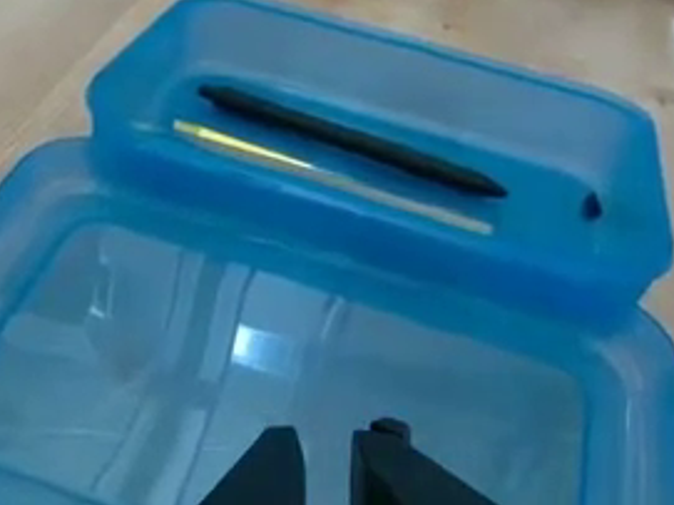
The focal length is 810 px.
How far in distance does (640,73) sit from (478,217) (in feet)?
0.75

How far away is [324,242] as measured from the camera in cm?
28.8

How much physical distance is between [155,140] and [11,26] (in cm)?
17.7

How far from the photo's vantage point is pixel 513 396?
27.2cm

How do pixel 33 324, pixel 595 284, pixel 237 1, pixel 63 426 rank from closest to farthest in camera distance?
1. pixel 63 426
2. pixel 33 324
3. pixel 595 284
4. pixel 237 1

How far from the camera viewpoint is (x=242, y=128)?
14.42 inches

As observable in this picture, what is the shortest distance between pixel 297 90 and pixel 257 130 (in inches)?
1.69

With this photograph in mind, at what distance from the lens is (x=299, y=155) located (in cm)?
35.9

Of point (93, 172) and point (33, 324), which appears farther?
point (93, 172)

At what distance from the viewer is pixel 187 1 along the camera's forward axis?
38.0 cm

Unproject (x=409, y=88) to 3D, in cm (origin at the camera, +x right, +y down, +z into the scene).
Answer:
(3.2, -7.7, 39.4)

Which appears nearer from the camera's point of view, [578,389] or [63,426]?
[63,426]

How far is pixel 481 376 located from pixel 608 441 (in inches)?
1.71

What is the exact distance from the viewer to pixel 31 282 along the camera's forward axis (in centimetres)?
26.0

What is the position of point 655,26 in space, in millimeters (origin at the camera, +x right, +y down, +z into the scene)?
(216, -154, 593)

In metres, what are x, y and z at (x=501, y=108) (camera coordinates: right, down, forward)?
(0.074, -0.066, 0.391)

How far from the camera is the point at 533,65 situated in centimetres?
49.8

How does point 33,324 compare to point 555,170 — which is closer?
point 33,324

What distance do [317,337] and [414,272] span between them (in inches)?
1.65

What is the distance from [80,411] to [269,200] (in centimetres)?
9.9

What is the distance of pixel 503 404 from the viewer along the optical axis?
26.9cm

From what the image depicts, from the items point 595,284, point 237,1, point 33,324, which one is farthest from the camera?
point 237,1

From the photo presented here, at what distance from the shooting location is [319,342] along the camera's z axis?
10.74 inches
